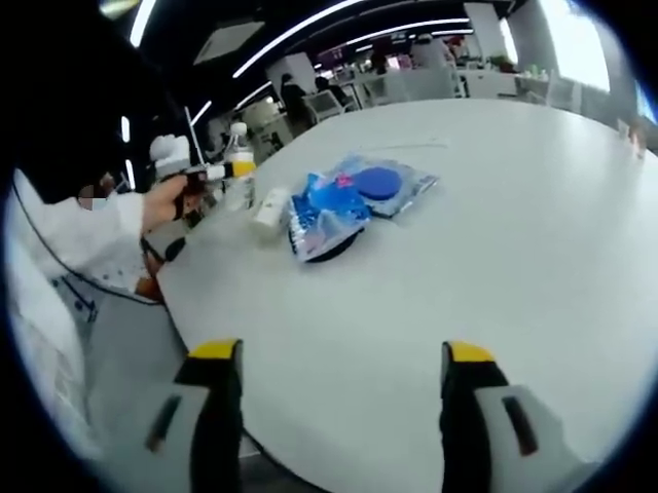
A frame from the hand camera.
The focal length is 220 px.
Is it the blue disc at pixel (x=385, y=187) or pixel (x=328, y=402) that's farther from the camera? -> The blue disc at pixel (x=385, y=187).
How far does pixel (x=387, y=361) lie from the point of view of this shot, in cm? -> Around 16.3 cm.
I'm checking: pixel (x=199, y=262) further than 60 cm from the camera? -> No.
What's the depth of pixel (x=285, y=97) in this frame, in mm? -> Around 2868 mm.
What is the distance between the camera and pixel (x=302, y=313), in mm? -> Around 232 mm.
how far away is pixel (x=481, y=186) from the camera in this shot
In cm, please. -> Around 26.1 cm.
